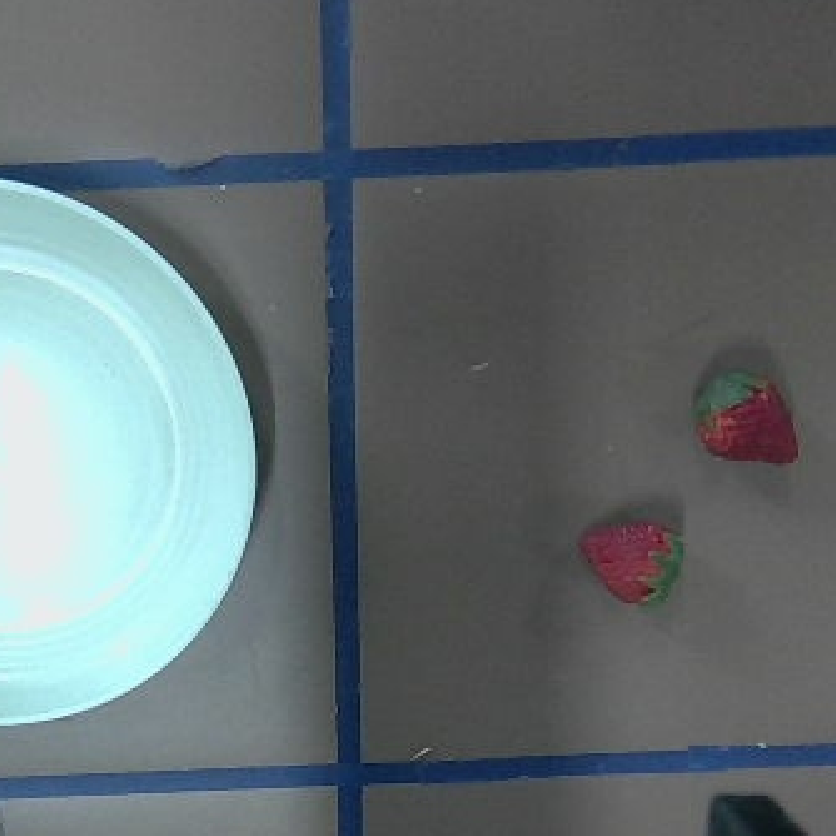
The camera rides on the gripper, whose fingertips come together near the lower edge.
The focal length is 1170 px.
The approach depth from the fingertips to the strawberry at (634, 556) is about 0.272 m.
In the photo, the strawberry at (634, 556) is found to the right of the gripper.
